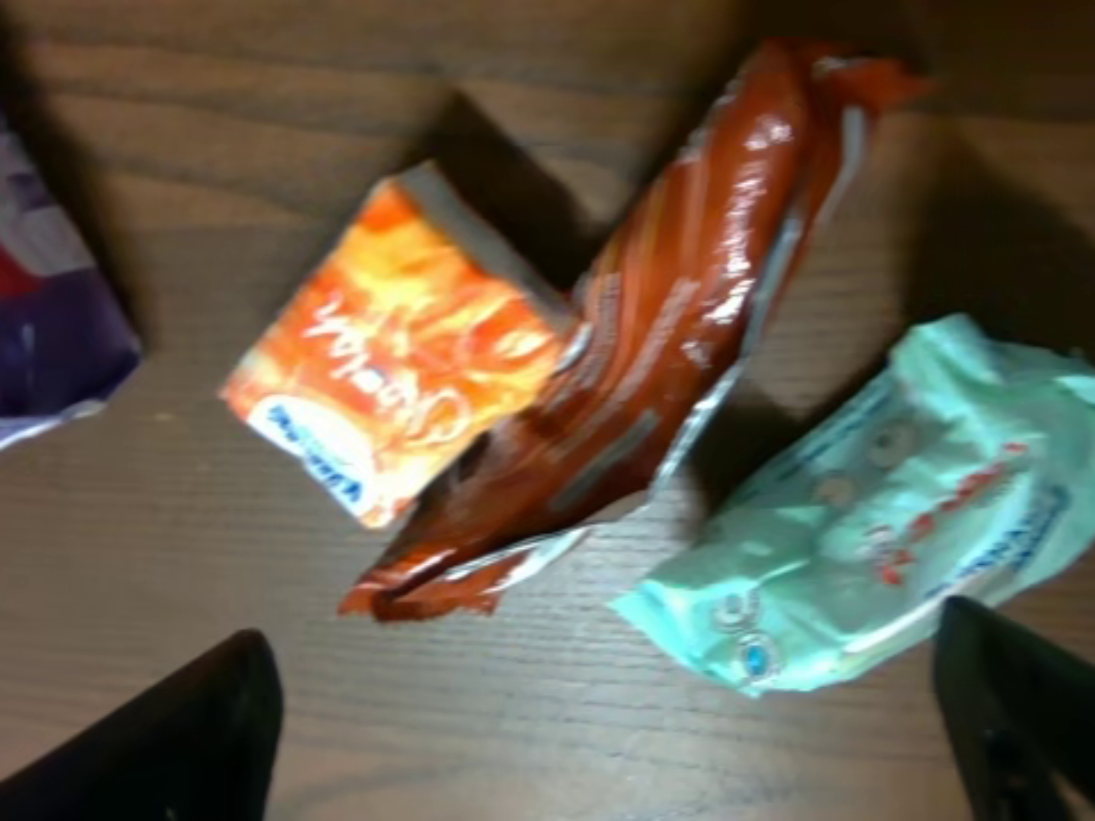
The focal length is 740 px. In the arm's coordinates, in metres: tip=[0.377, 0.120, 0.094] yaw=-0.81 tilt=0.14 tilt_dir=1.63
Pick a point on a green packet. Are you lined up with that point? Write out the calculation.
Green packet: at (959, 482)
Going straight down, the gripper lands at: (620, 458)
Offset right in the picture ≈ 0.065 m
Offset up in the picture ≈ 0.004 m
Picture right, in the arm's axes = (cos(yaw), sin(yaw)) = (cos(-0.81), sin(-0.81)) = (0.689, -0.724)
Picture up, in the arm's axes = (-sin(yaw), cos(yaw)) = (0.724, 0.689)
Move = offset right · picture right + offset up · picture up = 0.065 · (0.689, -0.724) + 0.004 · (0.724, 0.689) = (0.048, -0.044) m
New position = tip + move = (0.377, 0.120) + (0.048, -0.044) = (0.425, 0.076) m
Distance to move = √(0.048² + (-0.044)²) = 0.065 m
Lined up (within 0.02 m)? 0.065 ≥ 0.02, so no
